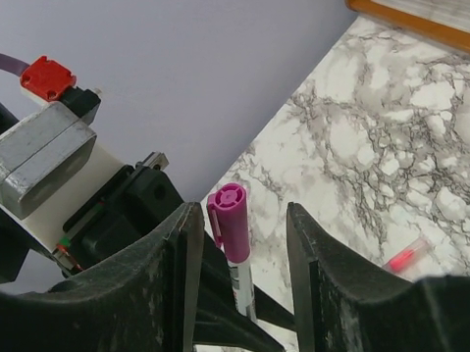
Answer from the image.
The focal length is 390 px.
| required jaw opening for the purple cap located at column 226, row 203 | 0.5 in |
| the purple cap located at column 226, row 203 observed depth | 5.5 in |
